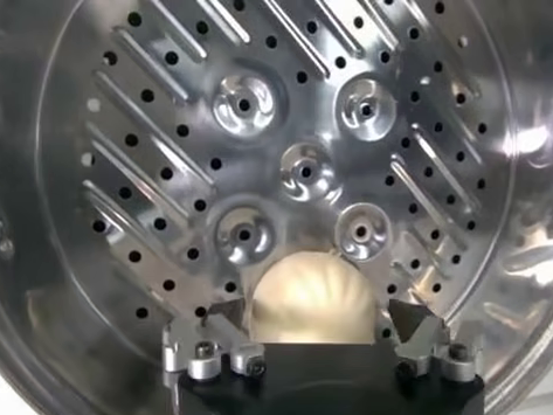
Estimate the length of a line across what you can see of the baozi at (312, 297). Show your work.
Real size: about 7.4 cm
Edge pixels: (253, 297), (373, 297)
Size in pixels = 373 - 253 = 120 px
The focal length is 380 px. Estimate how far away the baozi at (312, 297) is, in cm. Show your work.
Distance = focal length * real size / size in pixels = 380 * 7.4 / 120 = 23.4 cm
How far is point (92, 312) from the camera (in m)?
0.193
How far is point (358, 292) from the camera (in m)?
0.233
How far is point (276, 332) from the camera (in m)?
0.220
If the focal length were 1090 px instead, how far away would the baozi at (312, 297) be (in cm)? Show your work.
Distance = focal length * real size / size in pixels = 1090 * 7.4 / 120 = 67.2 cm
